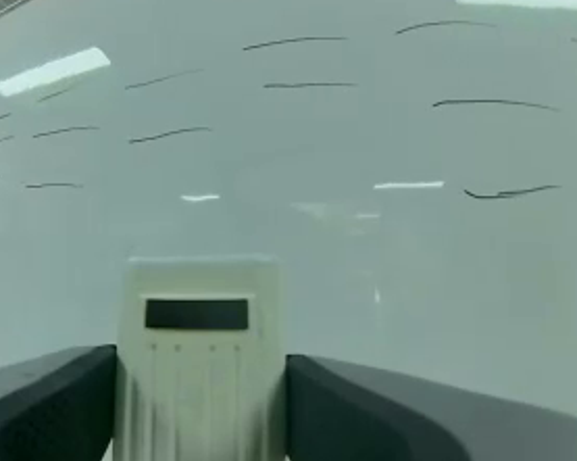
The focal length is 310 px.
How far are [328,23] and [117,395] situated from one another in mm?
377

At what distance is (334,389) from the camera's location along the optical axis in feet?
0.246

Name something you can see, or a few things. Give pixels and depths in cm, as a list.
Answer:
- eraser (198,318): 9.0 cm

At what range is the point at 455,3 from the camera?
0.303 metres

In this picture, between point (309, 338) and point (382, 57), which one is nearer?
point (309, 338)

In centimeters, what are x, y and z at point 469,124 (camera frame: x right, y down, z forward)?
(17.6, -9.6, 28.4)

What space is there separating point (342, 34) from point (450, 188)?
0.194m

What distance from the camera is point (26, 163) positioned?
0.335 meters

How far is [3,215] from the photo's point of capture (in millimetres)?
327

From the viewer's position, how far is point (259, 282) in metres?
0.098

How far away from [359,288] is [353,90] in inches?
7.39

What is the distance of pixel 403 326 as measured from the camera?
26.6 centimetres

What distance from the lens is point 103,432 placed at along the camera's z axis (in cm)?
7.4

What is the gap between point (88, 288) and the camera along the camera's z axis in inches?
11.72

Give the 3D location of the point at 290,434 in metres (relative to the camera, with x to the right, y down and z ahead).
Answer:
(0.003, 0.062, 0.090)

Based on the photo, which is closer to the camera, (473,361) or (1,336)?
(473,361)

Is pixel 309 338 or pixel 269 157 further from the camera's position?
pixel 269 157

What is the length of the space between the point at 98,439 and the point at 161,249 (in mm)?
240
